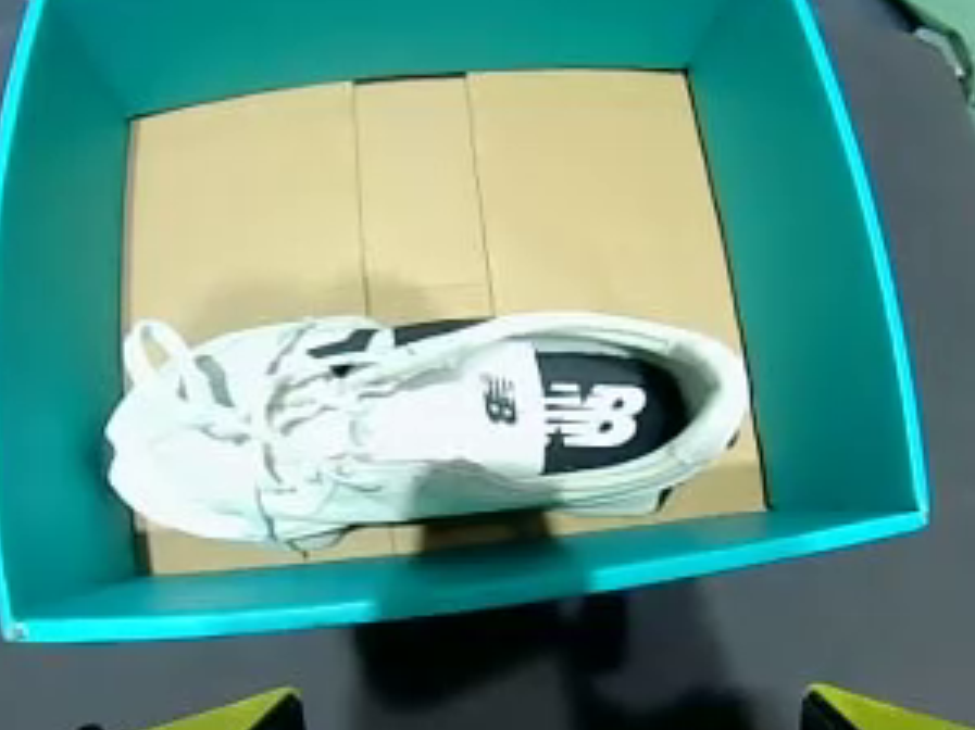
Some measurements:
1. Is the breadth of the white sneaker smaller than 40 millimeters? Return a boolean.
False
